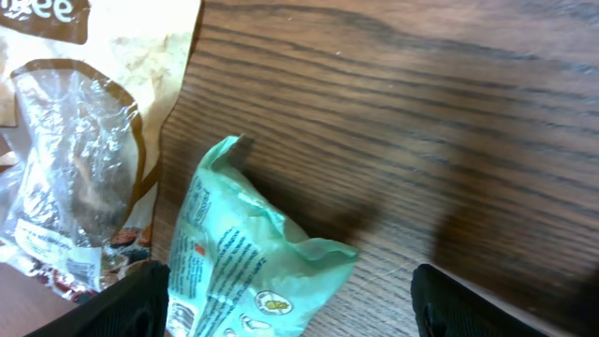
viewer distance to the spot at pixel (54, 21) (millimetres) = 133
the spot at pixel (551, 28) distance from viewpoint (millimetres) = 82
Euclidean the spot at pixel (550, 160)–the spot at pixel (551, 28) (millimetres) = 36
the spot at pixel (197, 19) vs the spot at pixel (545, 171) farther = spot at pixel (197, 19)
the spot at pixel (167, 224) range from camera (millimetres) = 176
